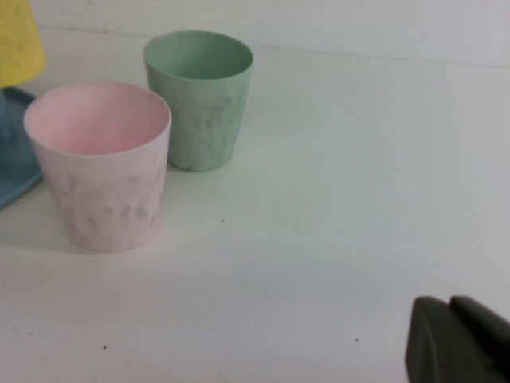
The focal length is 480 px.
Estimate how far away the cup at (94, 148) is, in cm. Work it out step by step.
Actual size ≈ 10.1 cm
Endpoints: (84, 246), (101, 83)
Size in the image = √((101 − 84)² + (246 − 83)²) = 164 px
Distance = focal length × actual size ÷ size in the image = 480 × 10.1 ÷ 164 = 29.6 cm
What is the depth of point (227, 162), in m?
0.391
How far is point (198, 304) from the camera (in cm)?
28.6
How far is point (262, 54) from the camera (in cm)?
55.1
